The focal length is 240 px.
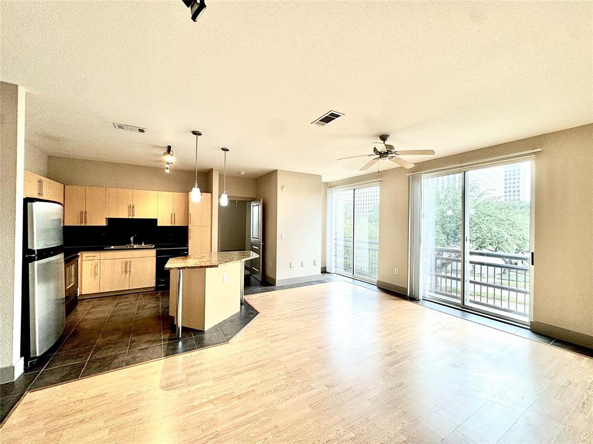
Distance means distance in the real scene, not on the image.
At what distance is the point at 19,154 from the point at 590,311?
661cm

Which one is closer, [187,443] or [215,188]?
[187,443]

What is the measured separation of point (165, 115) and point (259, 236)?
153 inches

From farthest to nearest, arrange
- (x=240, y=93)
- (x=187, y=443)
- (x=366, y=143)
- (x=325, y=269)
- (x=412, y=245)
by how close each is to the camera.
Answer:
1. (x=325, y=269)
2. (x=412, y=245)
3. (x=366, y=143)
4. (x=240, y=93)
5. (x=187, y=443)

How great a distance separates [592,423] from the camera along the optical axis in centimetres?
187

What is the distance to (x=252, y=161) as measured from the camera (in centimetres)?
509

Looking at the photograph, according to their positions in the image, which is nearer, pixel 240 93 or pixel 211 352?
pixel 240 93

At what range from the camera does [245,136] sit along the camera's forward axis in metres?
3.63

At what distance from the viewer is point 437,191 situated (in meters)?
4.92

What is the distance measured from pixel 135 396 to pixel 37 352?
4.76 ft

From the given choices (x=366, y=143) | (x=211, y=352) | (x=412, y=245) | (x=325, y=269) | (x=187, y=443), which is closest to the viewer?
(x=187, y=443)

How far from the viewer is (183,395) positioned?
2129mm

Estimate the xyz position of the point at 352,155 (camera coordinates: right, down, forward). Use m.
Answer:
(1.06, -1.27, 4.58)

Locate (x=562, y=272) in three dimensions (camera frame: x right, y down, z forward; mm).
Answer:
(3571, 672, 3236)

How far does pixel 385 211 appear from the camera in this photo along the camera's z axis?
577 centimetres

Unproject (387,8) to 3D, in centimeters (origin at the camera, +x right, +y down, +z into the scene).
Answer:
(54, -127, 144)

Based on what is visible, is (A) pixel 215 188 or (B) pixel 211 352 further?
(A) pixel 215 188

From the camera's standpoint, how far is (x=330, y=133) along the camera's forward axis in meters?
3.44

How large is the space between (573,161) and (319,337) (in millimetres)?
4058

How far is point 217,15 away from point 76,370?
3445 mm

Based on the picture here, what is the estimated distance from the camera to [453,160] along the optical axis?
450 cm

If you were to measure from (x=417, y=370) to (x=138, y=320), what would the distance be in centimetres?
388

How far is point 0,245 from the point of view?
221 centimetres
